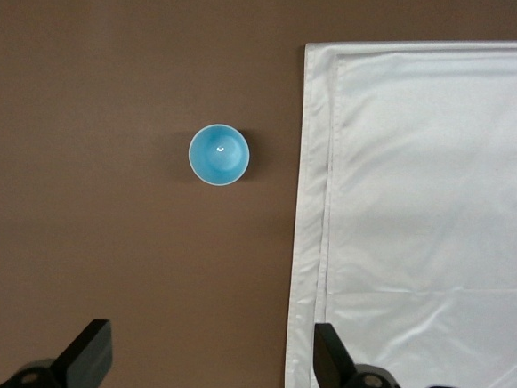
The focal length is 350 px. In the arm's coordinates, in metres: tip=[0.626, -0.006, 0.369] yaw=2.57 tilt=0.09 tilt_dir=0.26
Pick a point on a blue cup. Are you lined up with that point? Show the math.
Blue cup: at (219, 156)
Going straight down, the gripper lands at: (243, 211)
Error right in the image ≈ -0.034 m
Error up in the image ≈ 0.085 m
Image right, in the arm's axes = (cos(yaw), sin(yaw)) = (cos(2.57), sin(2.57)) = (-0.841, 0.541)
Image up, in the arm's axes = (-sin(yaw), cos(yaw)) = (-0.541, -0.841)
Move = error right * image right + error up * image up = -0.034 * (-0.841, 0.541) + 0.085 * (-0.541, -0.841) = (-0.017, -0.090) m
Target = tip + move = (0.626, -0.006) + (-0.017, -0.090) = (0.609, -0.096) m
Distance to move = sqrt((-0.017)^2 + (-0.090)^2) = 0.092 m
Lined up (within 0.02 m)? 0.092 >= 0.02, so no
